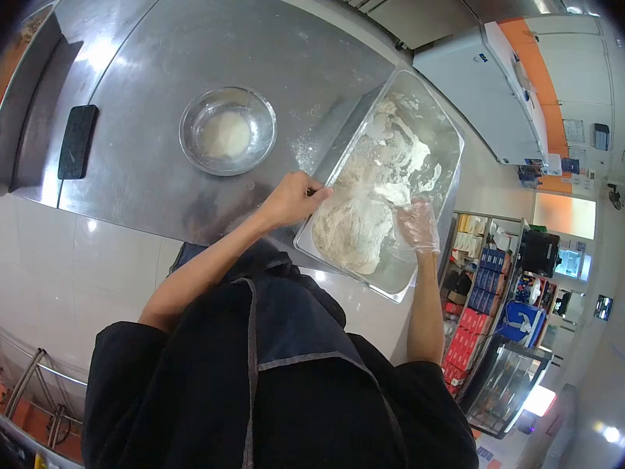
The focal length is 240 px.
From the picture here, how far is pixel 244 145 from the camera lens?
0.465 metres

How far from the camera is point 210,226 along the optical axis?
47.2cm

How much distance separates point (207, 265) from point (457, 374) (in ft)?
7.254

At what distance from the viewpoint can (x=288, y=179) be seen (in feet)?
1.221

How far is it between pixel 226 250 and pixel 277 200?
0.347ft

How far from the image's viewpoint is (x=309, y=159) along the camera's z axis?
543 millimetres

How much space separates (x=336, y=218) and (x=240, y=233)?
0.286 meters

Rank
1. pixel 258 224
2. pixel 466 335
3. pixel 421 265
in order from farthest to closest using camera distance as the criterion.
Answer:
1. pixel 466 335
2. pixel 421 265
3. pixel 258 224

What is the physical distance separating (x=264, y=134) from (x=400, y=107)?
0.425m

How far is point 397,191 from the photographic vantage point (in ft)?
1.425

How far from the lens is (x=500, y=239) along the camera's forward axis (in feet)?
5.709

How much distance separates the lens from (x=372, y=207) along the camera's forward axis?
636 mm

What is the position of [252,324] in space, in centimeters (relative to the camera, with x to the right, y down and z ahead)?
(-6.6, 10.0, 24.7)

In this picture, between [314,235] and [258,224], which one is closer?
[258,224]

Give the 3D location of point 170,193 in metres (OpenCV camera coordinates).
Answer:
(-0.282, -0.085, 0.414)

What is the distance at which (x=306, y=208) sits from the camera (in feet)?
1.187

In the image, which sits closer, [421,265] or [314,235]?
[421,265]

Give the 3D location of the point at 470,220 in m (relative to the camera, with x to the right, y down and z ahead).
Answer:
(1.438, -0.146, 1.844)

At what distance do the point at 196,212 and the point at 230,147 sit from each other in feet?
0.497

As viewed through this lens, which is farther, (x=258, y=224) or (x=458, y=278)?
(x=458, y=278)

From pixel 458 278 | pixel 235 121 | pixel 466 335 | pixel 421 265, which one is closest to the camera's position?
pixel 421 265

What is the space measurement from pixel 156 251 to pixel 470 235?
242.9 cm

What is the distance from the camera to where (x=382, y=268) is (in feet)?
2.050
